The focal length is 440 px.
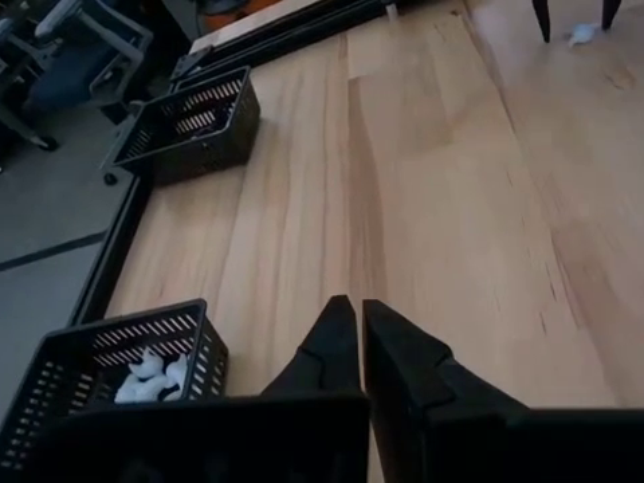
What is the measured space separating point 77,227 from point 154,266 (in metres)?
2.19

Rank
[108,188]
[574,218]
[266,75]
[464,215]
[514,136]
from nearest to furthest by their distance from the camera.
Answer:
[574,218] → [464,215] → [514,136] → [266,75] → [108,188]

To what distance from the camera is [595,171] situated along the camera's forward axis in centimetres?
28.2

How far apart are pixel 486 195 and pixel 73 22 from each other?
7.399 feet

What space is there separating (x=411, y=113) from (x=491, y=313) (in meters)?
0.22

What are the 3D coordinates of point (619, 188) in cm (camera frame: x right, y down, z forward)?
(18.9, -3.4, 26.8)

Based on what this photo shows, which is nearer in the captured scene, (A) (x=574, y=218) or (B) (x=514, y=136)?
(A) (x=574, y=218)

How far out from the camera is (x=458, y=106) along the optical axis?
37.8 cm

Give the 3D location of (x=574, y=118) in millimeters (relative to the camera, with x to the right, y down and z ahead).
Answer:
(189, -92, 316)

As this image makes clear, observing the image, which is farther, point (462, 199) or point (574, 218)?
point (462, 199)

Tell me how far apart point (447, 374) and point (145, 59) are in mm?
2446

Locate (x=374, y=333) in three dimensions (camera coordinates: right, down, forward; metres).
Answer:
(0.011, 0.018, 0.085)

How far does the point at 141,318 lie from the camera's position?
0.30 meters

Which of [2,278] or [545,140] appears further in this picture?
[2,278]

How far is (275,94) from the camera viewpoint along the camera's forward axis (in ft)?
1.73

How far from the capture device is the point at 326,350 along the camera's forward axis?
0.244 ft

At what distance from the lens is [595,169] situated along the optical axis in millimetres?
283

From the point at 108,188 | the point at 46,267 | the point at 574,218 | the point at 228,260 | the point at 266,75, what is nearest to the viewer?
the point at 574,218

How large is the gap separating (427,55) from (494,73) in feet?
0.28

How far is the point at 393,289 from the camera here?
29.4 centimetres

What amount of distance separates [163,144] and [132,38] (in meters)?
1.90

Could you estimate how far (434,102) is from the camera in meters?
0.40

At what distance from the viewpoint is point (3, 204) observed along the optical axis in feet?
9.45
